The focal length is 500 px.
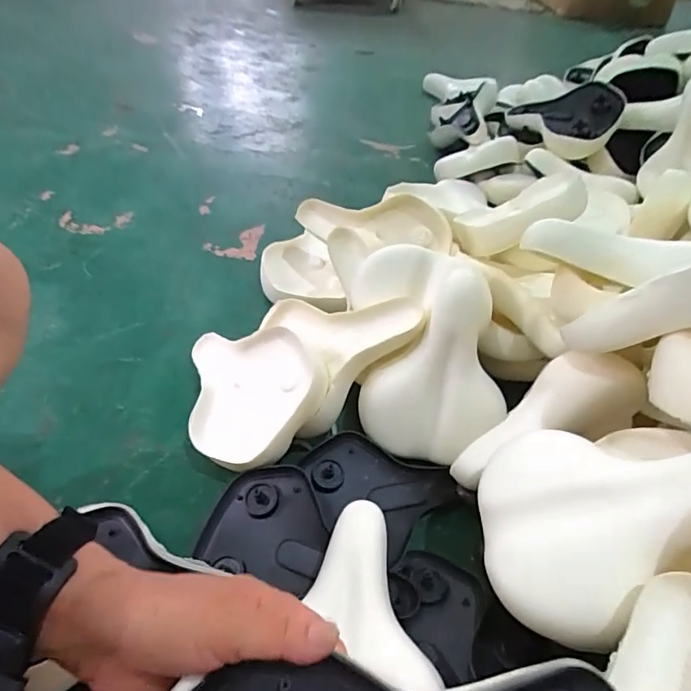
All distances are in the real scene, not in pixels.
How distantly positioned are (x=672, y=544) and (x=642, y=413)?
0.29 metres

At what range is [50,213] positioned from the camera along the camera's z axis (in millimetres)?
1071

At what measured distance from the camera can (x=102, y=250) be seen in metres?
0.97

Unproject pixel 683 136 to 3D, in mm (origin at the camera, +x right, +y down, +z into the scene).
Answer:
(663, -408, 1018)

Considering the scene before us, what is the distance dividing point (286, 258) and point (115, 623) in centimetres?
76.2

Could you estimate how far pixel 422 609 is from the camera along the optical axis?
0.52m

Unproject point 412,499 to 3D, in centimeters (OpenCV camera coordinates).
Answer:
(8.5, 19.7, 62.8)

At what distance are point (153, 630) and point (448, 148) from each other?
139.0 centimetres

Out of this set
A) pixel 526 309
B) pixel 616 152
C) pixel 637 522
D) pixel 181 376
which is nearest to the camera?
pixel 637 522

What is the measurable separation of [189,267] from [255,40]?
1681 millimetres

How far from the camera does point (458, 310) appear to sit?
0.60m

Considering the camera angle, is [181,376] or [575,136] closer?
[181,376]

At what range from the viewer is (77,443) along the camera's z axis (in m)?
0.66

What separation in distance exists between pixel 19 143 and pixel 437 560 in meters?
1.48

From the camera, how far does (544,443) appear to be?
0.49 metres

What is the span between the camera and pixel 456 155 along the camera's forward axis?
1.25m

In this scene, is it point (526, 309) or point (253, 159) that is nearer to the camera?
point (526, 309)

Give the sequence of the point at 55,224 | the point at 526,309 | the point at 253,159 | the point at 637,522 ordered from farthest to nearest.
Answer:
the point at 253,159 → the point at 55,224 → the point at 526,309 → the point at 637,522

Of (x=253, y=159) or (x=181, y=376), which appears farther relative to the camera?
(x=253, y=159)

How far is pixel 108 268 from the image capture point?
0.93 meters

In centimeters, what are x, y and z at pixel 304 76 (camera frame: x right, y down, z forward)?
(-15.3, -98.0, 187.0)

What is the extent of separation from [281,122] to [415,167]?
0.44 meters

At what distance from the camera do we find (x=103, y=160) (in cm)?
130.5
